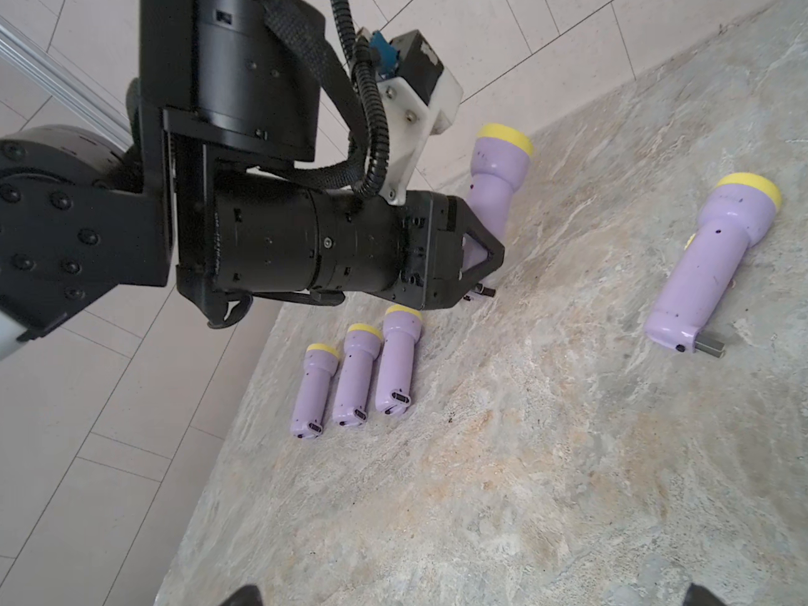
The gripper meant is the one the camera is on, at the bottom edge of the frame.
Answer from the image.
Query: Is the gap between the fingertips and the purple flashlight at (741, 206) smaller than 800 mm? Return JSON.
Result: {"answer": true}
